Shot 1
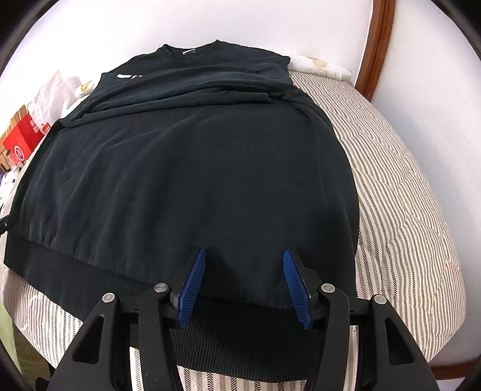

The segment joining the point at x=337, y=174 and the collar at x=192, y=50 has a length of 48.6 cm.
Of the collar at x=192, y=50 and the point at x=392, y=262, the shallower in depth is the point at x=392, y=262.
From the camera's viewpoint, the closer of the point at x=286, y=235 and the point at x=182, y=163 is the point at x=286, y=235.
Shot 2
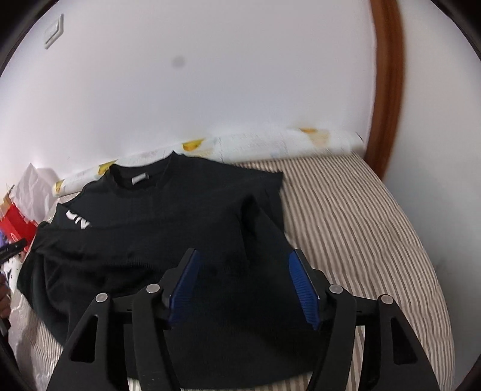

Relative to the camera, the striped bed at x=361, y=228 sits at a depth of 21.8 cm.
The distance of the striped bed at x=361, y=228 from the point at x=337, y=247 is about 5.0 cm.
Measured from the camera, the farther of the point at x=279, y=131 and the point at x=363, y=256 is the point at x=279, y=131.
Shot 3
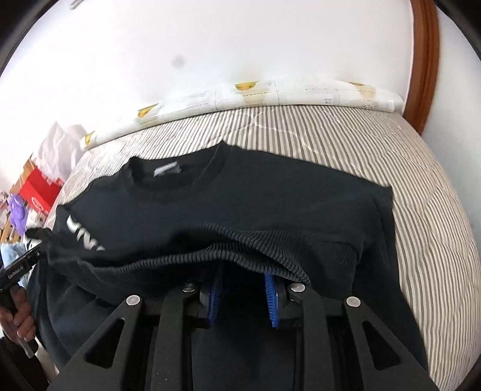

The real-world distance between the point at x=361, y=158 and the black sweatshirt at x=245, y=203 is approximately 17.6 cm.
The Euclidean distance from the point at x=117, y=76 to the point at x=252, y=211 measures 43.0 cm.
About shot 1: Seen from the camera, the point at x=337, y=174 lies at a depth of 14.4 cm.
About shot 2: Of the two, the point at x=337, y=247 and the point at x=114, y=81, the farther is the point at x=114, y=81.
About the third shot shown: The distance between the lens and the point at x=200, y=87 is 32.0 cm.
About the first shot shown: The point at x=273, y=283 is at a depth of 10.7 cm.
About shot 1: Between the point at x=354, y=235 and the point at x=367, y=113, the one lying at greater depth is the point at x=367, y=113.
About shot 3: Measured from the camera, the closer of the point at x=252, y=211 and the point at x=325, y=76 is the point at x=252, y=211.
